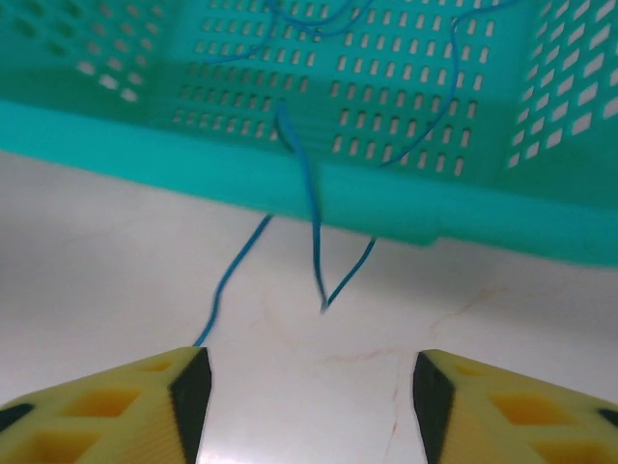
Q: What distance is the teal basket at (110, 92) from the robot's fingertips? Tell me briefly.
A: 7.3 inches, roughly.
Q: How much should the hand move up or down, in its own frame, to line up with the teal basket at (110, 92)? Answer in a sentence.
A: You'd move 1.9 inches up.
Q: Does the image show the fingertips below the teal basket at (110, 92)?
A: Yes.
